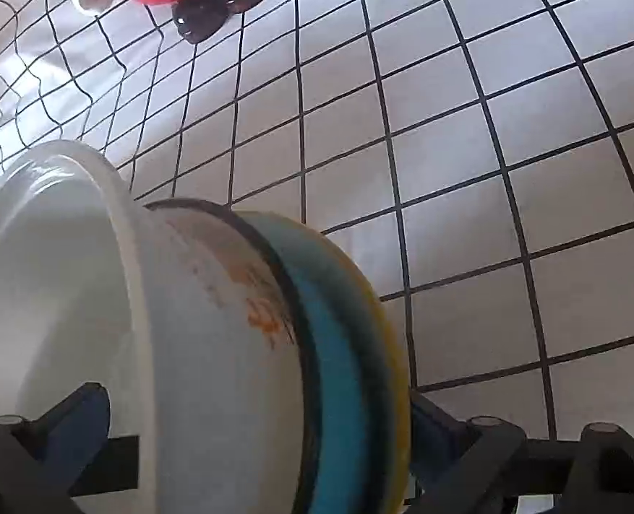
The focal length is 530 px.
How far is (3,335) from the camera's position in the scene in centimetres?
14.3

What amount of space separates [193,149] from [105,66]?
0.20 m

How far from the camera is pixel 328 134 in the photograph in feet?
0.88

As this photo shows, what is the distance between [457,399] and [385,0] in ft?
0.74

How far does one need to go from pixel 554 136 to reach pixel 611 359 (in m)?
0.09

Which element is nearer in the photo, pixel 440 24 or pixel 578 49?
pixel 578 49

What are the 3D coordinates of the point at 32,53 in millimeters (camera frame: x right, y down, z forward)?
(-272, -203, 448)

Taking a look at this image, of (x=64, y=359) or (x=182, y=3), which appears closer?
(x=64, y=359)

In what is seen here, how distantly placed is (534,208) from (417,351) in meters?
0.07

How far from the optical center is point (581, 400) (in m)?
0.15

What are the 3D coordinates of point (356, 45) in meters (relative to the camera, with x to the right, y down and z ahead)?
(0.024, -0.117, 0.284)

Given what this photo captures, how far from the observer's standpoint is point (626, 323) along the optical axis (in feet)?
0.51

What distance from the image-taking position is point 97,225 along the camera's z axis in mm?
135

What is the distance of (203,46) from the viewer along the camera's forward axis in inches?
15.18

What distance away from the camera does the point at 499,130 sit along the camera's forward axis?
0.21m

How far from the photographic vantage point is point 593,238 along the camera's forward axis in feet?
0.57

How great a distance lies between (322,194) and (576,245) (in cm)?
12.1

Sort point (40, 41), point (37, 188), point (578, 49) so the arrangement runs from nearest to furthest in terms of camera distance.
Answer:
point (37, 188)
point (578, 49)
point (40, 41)

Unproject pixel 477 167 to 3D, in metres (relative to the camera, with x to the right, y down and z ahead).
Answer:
(0.066, -0.036, 0.211)

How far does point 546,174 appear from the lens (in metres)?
0.19

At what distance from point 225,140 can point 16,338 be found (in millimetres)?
198

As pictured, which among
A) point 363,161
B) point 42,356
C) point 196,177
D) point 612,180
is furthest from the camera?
point 196,177

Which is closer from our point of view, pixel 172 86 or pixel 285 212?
pixel 285 212
